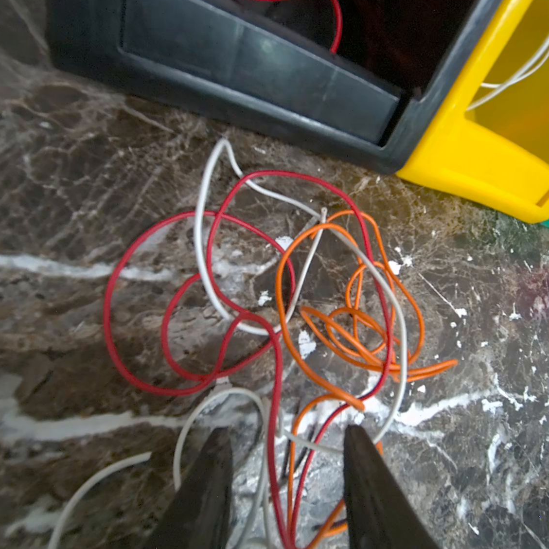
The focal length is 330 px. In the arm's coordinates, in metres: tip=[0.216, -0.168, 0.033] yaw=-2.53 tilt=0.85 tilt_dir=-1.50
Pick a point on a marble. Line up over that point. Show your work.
Marble: at (0, 173)
Where the gripper would land: (250, 427)
Error right in the image ~ -0.080 m
Error up in the image ~ 0.072 m
Image right, in the arm's axes = (cos(yaw), sin(yaw)) = (cos(-2.53), sin(-2.53)) = (-0.819, -0.574)
Image up, in the arm's axes = (-sin(yaw), cos(yaw)) = (0.574, -0.819)
Move = error right * image right + error up * image up = -0.080 * (-0.819, -0.574) + 0.072 * (0.574, -0.819) = (0.107, -0.013) m
Target = tip + move = (0.216, -0.168) + (0.107, -0.013) = (0.323, -0.181) m
Length of the move = sqrt(0.107**2 + (-0.013)**2) = 0.108 m
Lined up before moving (within 0.02 m)? 0.108 >= 0.02, so no
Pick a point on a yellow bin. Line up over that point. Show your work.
Yellow bin: at (512, 155)
Where the gripper would land: (250, 427)
Error right in the image ~ 0.110 m
Error up in the image ~ 0.108 m
Image right, in the arm's axes = (cos(yaw), sin(yaw)) = (cos(-2.53), sin(-2.53)) = (-0.819, -0.574)
Image up, in the arm's axes = (-sin(yaw), cos(yaw)) = (0.574, -0.819)
Move = error right * image right + error up * image up = 0.110 * (-0.819, -0.574) + 0.108 * (0.574, -0.819) = (-0.028, -0.152) m
Target = tip + move = (0.216, -0.168) + (-0.028, -0.152) = (0.188, -0.320) m
Length of the move = sqrt((-0.028)**2 + (-0.152)**2) = 0.155 m
Lined up before moving (within 0.02 m)? 0.155 >= 0.02, so no
